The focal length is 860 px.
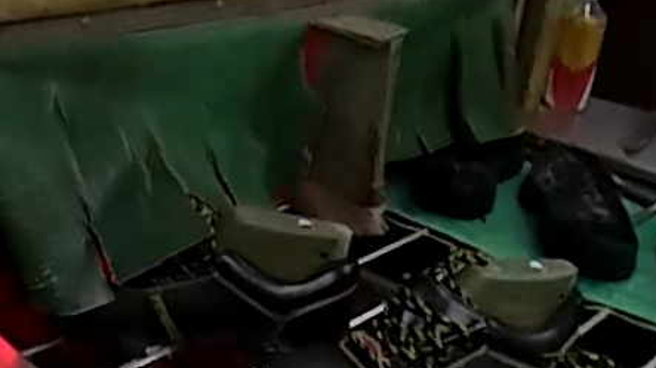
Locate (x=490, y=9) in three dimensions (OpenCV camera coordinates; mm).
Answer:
(216, -235, 1193)

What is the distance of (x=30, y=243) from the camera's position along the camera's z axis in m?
0.657

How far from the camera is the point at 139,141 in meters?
0.784

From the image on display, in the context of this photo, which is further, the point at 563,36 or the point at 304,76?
the point at 563,36

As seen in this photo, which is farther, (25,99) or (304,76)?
(304,76)

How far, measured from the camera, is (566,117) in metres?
1.350

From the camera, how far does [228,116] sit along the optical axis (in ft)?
2.685

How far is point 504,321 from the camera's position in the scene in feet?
2.217

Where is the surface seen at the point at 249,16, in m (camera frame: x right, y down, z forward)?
(-0.075, -0.160, 0.817)

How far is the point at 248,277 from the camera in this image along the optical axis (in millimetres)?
696

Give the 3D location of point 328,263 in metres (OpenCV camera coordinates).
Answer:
(-0.001, 0.065, 0.708)

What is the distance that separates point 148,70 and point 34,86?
4.46 inches

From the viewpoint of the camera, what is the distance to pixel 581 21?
128.2 cm

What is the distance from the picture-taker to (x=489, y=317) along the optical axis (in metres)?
0.665

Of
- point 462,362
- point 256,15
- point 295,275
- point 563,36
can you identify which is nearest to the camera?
point 462,362

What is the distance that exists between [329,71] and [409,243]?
0.710 ft

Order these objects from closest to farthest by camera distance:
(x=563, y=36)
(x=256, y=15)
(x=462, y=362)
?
(x=462, y=362)
(x=256, y=15)
(x=563, y=36)

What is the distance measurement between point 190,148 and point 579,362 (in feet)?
1.367

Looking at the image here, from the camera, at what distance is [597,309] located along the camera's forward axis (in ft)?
2.853

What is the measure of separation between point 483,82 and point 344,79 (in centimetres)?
43.6

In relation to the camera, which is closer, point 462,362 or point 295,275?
point 462,362

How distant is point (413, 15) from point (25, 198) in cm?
58.7

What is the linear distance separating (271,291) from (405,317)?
11.8cm
